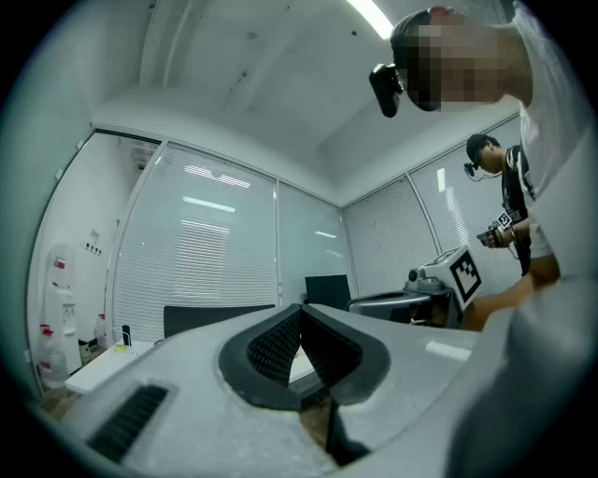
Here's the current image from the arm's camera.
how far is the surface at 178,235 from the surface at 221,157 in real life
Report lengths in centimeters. 89.2 cm.
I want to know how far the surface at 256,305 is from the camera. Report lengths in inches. 39.8 in.
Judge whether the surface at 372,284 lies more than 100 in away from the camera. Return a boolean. False
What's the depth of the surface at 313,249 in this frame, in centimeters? 165.4 cm.
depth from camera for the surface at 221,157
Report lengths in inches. 48.0 in.
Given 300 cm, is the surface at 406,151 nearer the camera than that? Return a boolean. True
